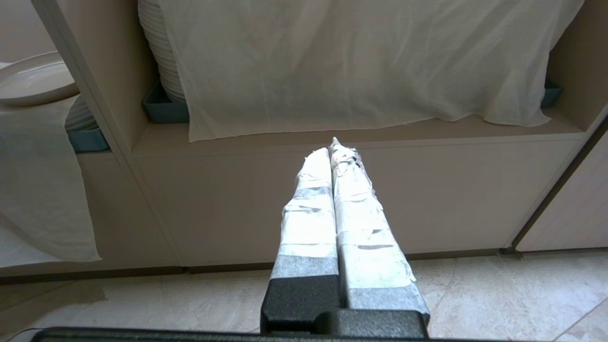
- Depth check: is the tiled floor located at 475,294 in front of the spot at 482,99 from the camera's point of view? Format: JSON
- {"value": false}
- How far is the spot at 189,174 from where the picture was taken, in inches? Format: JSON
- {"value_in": 21.9}
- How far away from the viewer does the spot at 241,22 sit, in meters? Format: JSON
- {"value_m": 0.475}
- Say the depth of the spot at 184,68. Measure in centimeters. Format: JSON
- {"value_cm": 51.1}
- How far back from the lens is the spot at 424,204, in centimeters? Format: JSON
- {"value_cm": 63.7}
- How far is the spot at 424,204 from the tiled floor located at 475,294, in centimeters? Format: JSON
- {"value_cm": 28.8}
